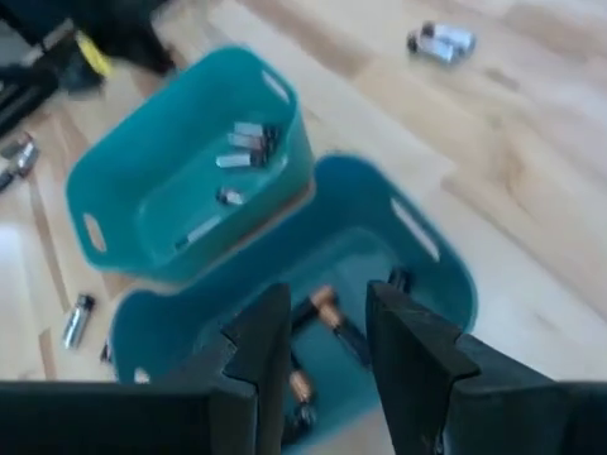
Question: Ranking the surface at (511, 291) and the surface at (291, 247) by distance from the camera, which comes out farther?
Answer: The surface at (291, 247)

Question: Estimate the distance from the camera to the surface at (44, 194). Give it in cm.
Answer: 50.1 cm

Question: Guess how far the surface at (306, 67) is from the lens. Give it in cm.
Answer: 43.6 cm

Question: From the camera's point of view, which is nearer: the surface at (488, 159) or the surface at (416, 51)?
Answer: The surface at (488, 159)

